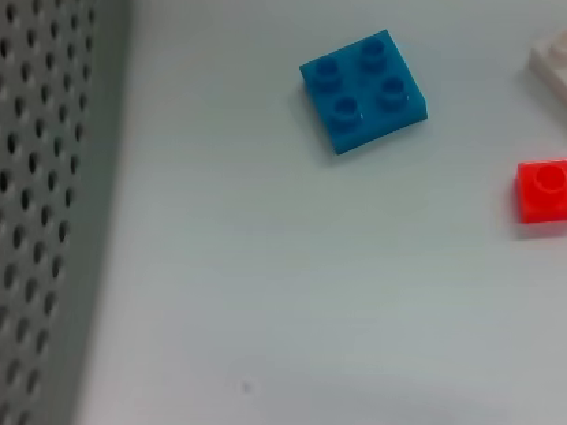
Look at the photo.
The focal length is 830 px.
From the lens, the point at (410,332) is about 0.24 m away.
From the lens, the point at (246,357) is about 0.25 m away.
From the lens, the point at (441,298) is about 0.24 m away.
